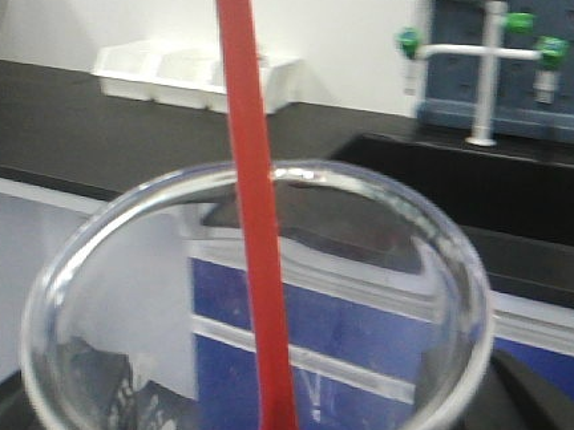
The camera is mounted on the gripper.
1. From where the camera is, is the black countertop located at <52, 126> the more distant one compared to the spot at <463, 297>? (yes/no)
yes
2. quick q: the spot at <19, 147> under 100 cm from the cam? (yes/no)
no
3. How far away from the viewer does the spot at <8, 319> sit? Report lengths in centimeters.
167 cm
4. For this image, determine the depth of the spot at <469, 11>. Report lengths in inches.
56 in
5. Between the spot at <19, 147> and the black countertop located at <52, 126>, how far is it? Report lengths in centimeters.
15 cm
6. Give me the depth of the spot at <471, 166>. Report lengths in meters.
1.34 m
